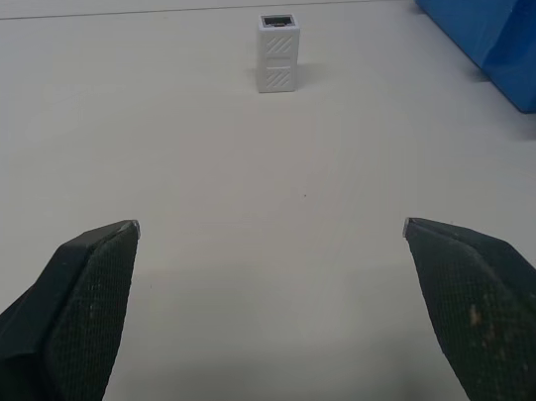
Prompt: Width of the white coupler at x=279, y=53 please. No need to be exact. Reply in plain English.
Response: I'd estimate 0.02 meters.

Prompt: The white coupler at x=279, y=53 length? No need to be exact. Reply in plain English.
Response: Best guess, 0.04 meters.

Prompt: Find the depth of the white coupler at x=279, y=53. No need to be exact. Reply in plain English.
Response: 0.20 meters, roughly.

